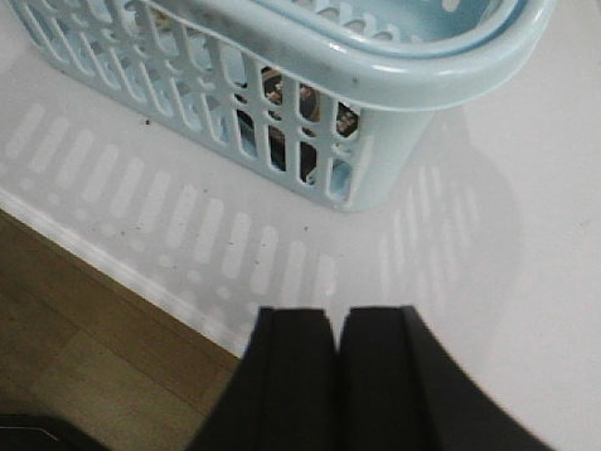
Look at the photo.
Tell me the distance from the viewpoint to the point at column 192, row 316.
35.5 cm
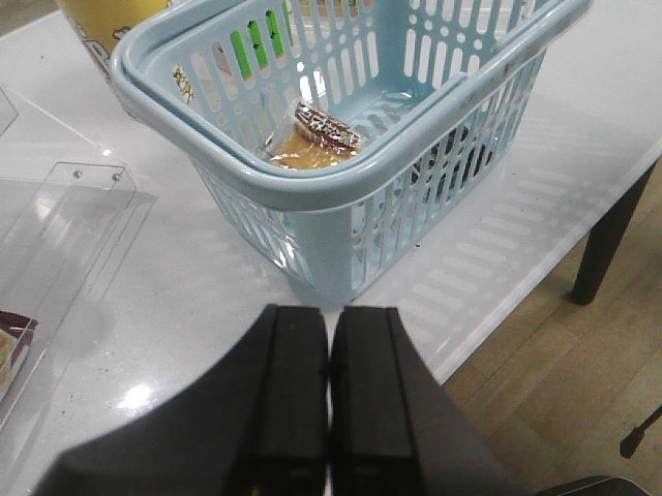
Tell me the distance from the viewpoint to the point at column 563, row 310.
127.1 cm
